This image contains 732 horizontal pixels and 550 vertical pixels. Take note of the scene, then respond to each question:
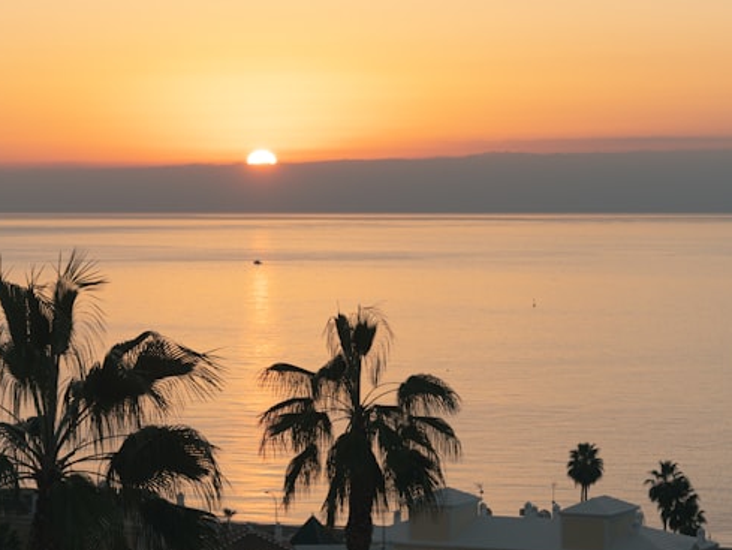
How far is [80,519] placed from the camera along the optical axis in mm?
15316

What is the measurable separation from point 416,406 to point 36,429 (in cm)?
1009

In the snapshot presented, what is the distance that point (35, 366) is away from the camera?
53.4ft

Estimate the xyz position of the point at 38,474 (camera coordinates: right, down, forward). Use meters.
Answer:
(-2.80, 1.70, 15.77)

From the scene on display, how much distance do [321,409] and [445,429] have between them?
6.61 feet

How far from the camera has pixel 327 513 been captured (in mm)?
25158

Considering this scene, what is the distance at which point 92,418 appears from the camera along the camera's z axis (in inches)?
640

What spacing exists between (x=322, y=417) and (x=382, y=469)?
110cm

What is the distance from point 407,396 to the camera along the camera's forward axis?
24615 millimetres

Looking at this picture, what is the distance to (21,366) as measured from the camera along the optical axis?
16.3 meters

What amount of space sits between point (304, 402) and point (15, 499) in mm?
9165

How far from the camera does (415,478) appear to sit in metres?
24.4

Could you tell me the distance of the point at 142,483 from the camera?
16.1 metres

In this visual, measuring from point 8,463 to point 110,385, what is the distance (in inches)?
46.3

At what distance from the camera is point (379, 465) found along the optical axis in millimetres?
24880

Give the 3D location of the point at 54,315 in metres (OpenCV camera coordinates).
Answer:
(-2.76, 0.36, 16.39)

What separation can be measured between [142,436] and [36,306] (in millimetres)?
1529

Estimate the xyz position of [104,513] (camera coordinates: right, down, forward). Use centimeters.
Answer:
(-219, 199, 1544)
